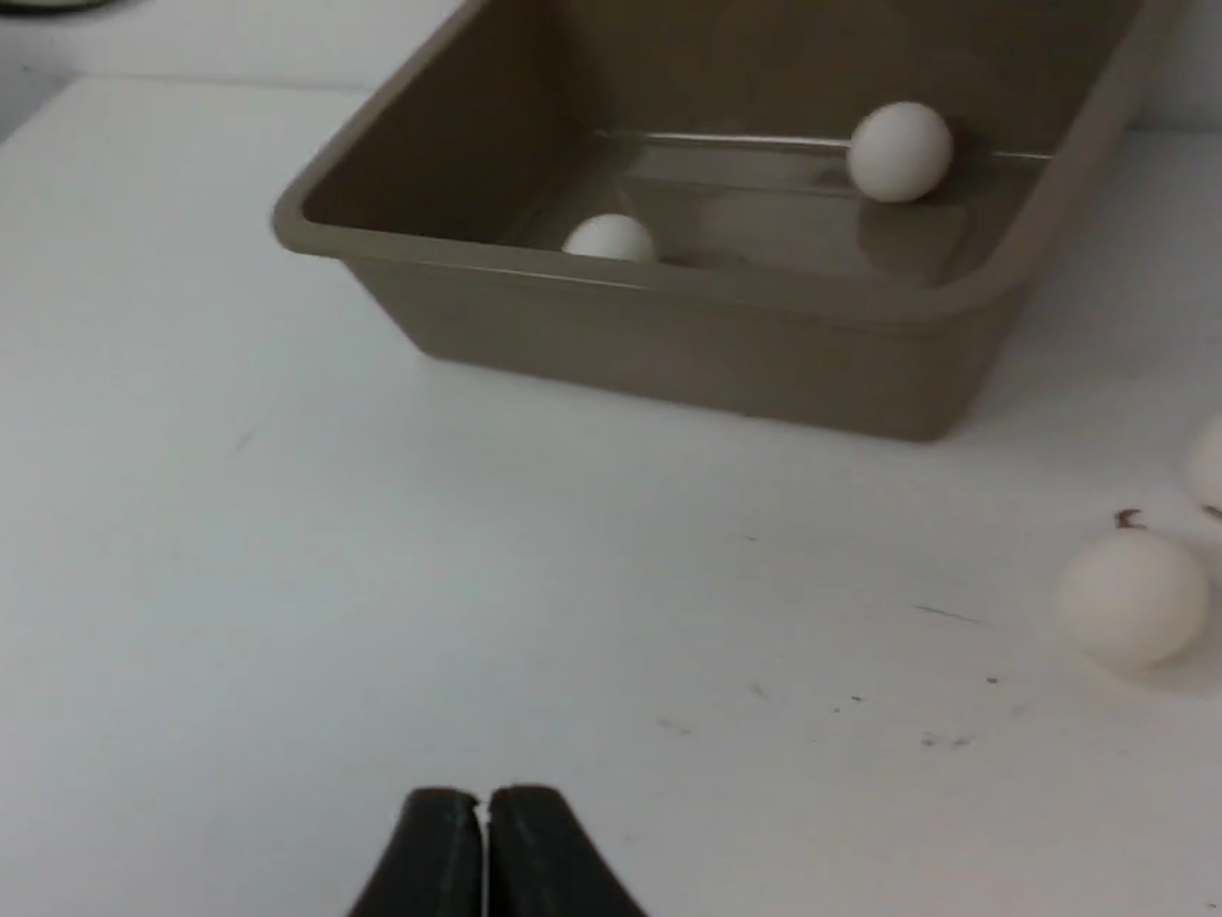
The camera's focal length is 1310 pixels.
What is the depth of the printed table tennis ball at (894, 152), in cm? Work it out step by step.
True span ≈ 4.0 cm
Edge pixels: (849, 152), (953, 152)
Span in the image = 953 − 849 = 104 px
Distance from the camera = focal length × true span / span in the image = 1310 × 4.0 / 104 = 50.4 cm
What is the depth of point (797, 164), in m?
0.597
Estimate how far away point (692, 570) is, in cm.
46.2
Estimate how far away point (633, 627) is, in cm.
45.4
